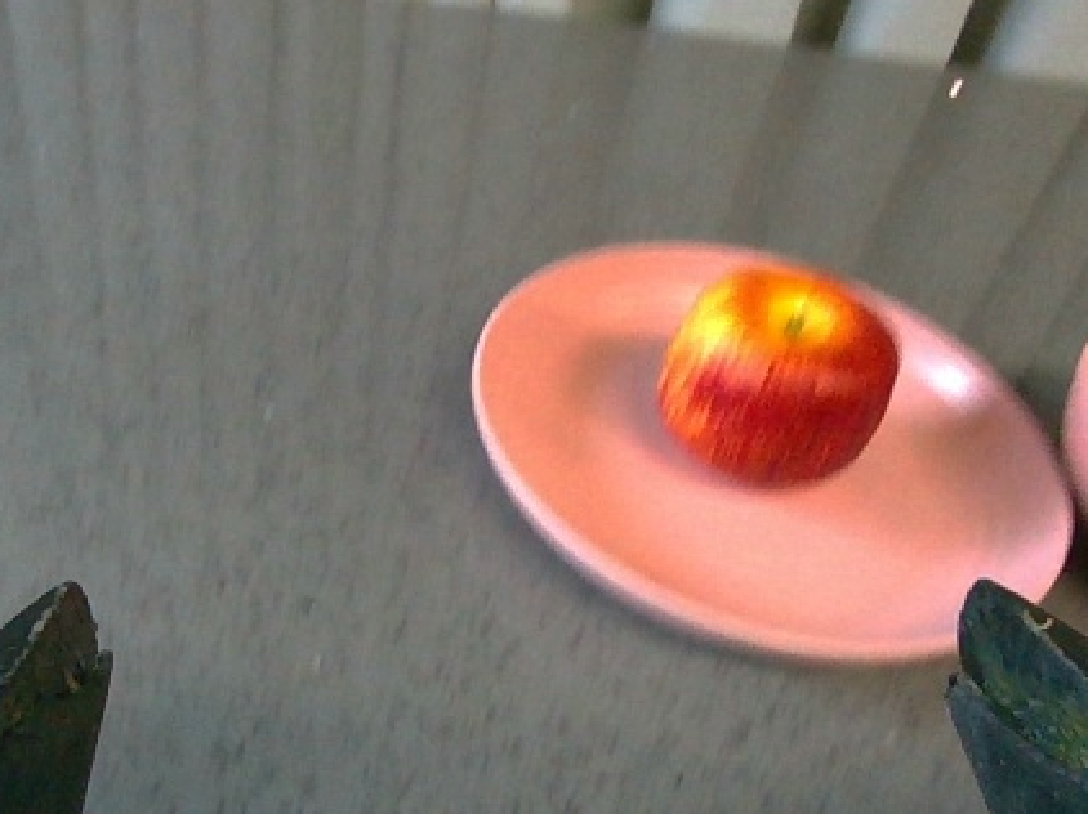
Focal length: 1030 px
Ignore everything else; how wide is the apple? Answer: About 2.6 inches, judging by the image.
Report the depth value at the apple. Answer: Close to 11.9 inches.
